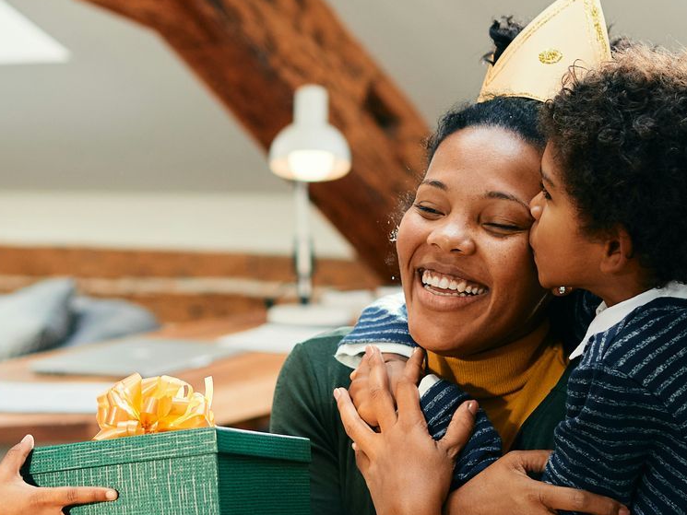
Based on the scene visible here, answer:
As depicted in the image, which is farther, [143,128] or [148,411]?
[143,128]

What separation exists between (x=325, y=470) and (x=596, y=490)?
0.36m

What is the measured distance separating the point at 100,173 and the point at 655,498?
4.04 metres

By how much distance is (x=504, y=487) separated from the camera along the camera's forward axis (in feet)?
5.30

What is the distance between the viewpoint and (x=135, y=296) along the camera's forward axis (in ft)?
18.1

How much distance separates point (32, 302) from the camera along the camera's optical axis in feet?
15.7

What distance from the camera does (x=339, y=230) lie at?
482cm

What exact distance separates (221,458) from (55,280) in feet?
12.1

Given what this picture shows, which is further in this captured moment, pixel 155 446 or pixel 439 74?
pixel 439 74

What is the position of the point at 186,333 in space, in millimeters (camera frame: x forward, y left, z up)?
(4317, 395, -190)

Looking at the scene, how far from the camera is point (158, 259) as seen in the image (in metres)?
5.49

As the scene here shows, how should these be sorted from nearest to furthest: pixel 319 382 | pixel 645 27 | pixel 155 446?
pixel 155 446, pixel 319 382, pixel 645 27

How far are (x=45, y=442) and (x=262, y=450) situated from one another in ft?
5.22

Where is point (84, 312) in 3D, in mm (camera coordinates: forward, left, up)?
(4885, 740, -158)

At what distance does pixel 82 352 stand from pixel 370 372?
2203 millimetres

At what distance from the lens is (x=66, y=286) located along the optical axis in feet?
16.1

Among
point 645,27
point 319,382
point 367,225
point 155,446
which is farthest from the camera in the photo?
point 367,225

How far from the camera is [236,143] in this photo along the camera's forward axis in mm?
5016

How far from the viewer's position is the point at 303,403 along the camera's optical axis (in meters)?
1.89

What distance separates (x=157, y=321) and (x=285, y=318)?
3.19 feet

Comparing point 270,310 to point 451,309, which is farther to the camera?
point 270,310

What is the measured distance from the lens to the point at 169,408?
5.31 feet

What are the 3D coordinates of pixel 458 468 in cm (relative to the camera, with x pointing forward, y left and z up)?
(170, -11, -21)
